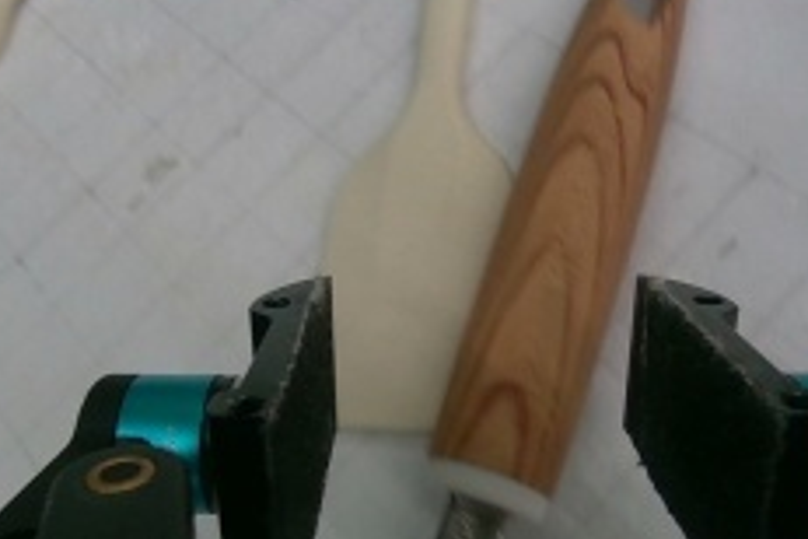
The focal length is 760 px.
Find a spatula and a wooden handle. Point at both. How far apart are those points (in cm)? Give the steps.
Spatula: at (417, 208), depth ≈ 15.5 cm
Wooden handle: at (547, 292), depth ≈ 12.9 cm
Gap across the image ≈ 2.8 cm
Depth gap = 15.5 - 12.9 = 2.6 cm
Total distance = √(gap across the image² + depth gap²) = √(2.8² + 2.6²) = 3.8 cm
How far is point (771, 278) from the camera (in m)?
0.135
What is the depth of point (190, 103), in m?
0.187
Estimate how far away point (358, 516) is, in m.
0.140
